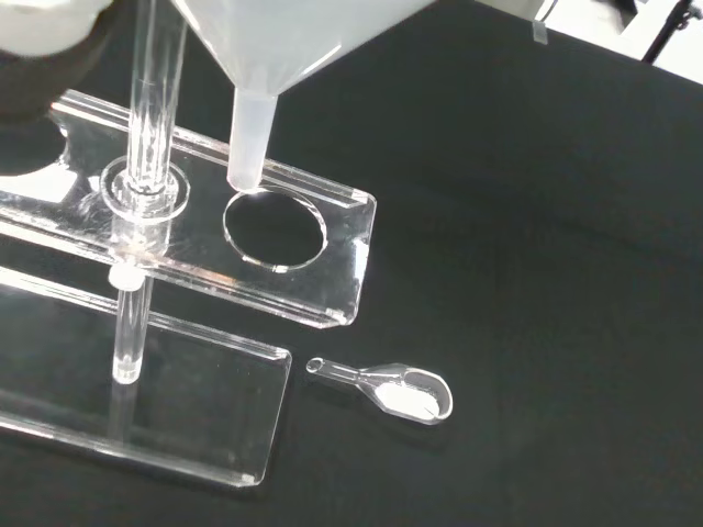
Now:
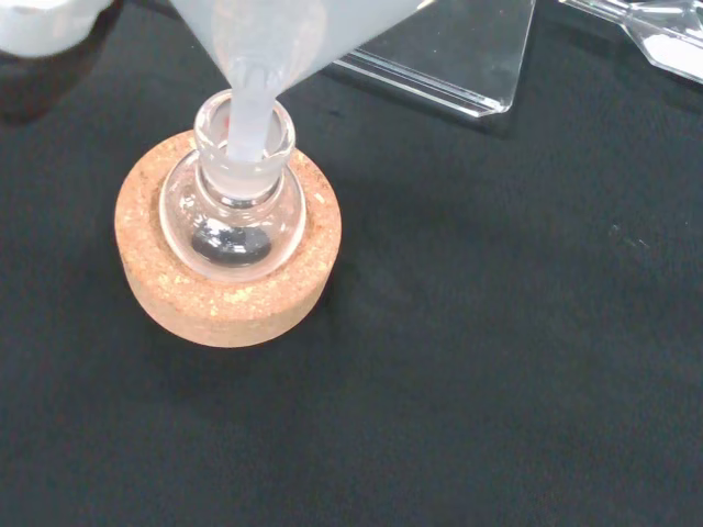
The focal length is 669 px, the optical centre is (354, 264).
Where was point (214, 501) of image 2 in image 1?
out of view
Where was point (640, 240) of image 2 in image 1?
out of view
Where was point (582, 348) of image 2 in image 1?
out of view
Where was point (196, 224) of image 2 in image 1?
out of view
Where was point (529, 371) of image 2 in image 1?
out of view
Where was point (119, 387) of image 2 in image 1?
out of view
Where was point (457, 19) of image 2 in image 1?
[225, 398]
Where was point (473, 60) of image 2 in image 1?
[237, 436]
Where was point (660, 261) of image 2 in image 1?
out of view
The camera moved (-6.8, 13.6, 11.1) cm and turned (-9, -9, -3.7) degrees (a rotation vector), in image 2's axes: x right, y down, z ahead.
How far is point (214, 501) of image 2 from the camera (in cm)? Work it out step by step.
Same point in image 1: out of view, so can't triangulate
Depth by eye: about 22.3 cm
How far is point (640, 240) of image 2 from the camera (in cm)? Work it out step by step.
Same point in image 1: out of view, so can't triangulate
Depth by eye: about 30.6 cm
